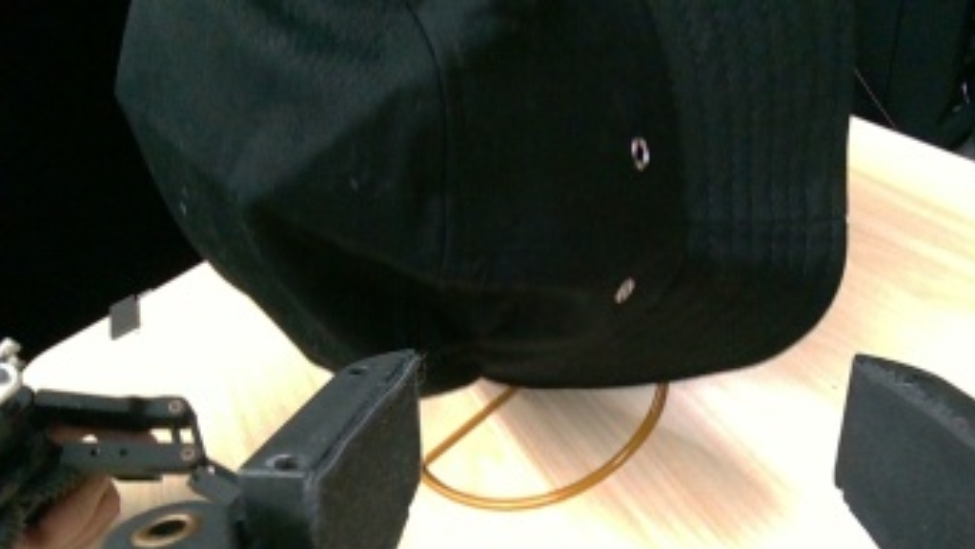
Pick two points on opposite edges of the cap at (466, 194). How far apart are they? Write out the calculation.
Physical size ≈ 21.8 cm
Edges: (164, 194), (844, 194)
Size in pixels = 844 - 164 = 680 px
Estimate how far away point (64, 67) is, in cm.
82.6
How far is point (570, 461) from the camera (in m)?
0.321
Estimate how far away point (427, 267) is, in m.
0.159
